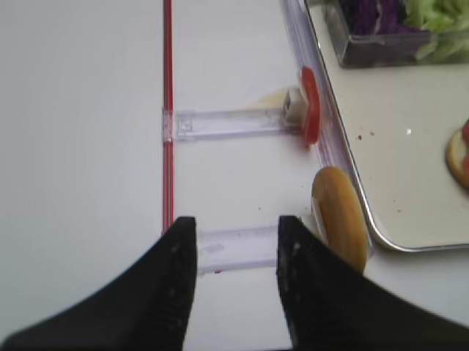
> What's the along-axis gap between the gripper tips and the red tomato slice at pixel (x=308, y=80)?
Roughly 10.3 in.
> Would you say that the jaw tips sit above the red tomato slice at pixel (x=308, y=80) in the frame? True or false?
False.
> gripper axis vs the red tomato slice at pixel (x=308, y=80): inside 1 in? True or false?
False.
